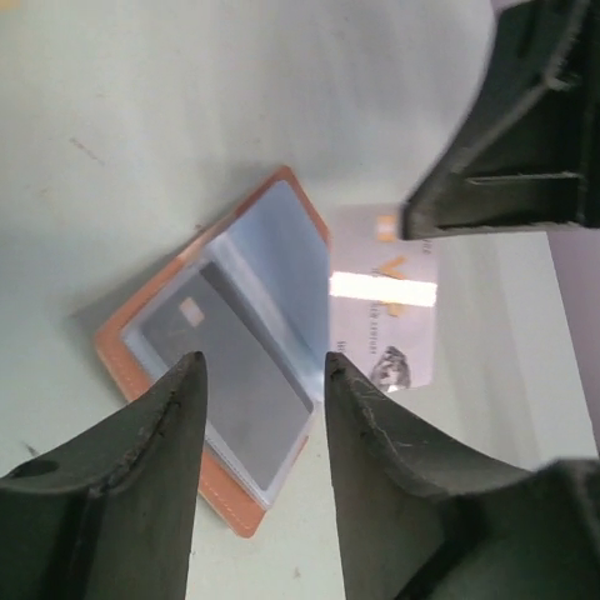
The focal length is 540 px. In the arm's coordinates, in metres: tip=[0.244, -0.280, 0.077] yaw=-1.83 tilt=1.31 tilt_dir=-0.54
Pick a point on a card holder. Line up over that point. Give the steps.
Card holder: at (243, 511)
Going straight down, the gripper lands at: (120, 392)
Offset right in the image ≈ 0.056 m
Offset up in the image ≈ -0.044 m
Image right, in the arm's axes = (cos(yaw), sin(yaw)) = (cos(-1.83), sin(-1.83)) = (-0.256, -0.967)
Image up, in the arm's axes = (-sin(yaw), cos(yaw)) = (0.967, -0.256)
Move = offset right × image right + offset up × image up = 0.056 × (-0.256, -0.967) + (-0.044) × (0.967, -0.256) = (-0.057, -0.043) m
Goal = tip + move = (0.244, -0.280) + (-0.057, -0.043) = (0.187, -0.323) m
Distance to move = √((-0.057)² + (-0.043)²) = 0.071 m
Lined up before the move (within 0.02 m)? 0.071 ≥ 0.02, so no
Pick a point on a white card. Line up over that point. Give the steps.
White card: at (383, 268)
Going straight down, the gripper lands at: (120, 392)
Offset right in the image ≈ 0.083 m
Offset up in the image ≈ 0.055 m
Image right, in the arm's axes = (cos(yaw), sin(yaw)) = (cos(-1.83), sin(-1.83)) = (-0.256, -0.967)
Image up, in the arm's axes = (-sin(yaw), cos(yaw)) = (0.967, -0.256)
Move = offset right × image right + offset up × image up = 0.083 × (-0.256, -0.967) + 0.055 × (0.967, -0.256) = (0.032, -0.094) m
Goal = tip + move = (0.244, -0.280) + (0.032, -0.094) = (0.276, -0.374) m
Distance to move = √(0.032² + (-0.094)²) = 0.099 m
Lined up before the move (within 0.02 m)? 0.099 ≥ 0.02, so no
